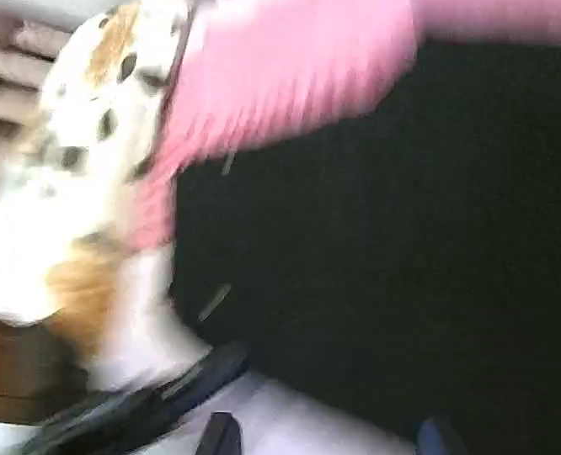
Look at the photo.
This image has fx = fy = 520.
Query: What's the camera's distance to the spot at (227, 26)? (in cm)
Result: It's about 62.6 cm away.
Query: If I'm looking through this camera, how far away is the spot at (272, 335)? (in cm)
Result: 31.4 cm.
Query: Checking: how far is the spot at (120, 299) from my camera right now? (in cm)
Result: It's about 72.0 cm away.
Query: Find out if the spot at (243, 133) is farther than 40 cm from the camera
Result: Yep
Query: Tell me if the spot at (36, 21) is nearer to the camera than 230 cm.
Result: Yep
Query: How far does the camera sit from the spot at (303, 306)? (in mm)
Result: About 292 mm from the camera.
